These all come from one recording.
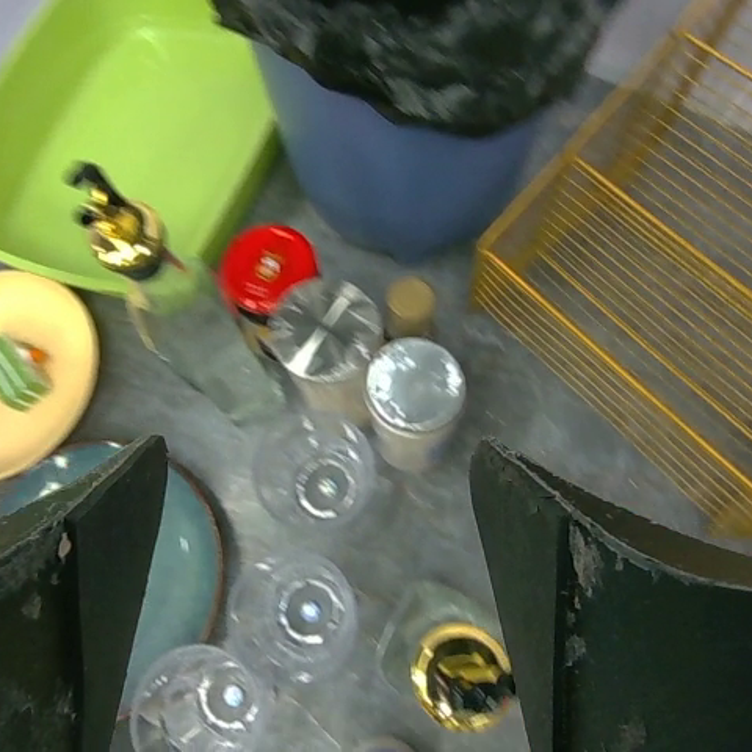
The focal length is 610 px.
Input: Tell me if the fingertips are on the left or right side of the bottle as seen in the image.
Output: Right
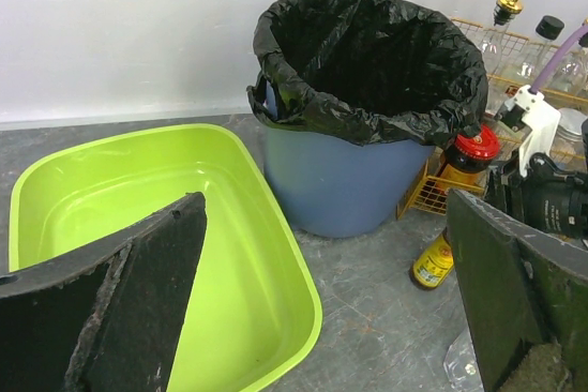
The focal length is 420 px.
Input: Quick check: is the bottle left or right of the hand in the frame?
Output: Right
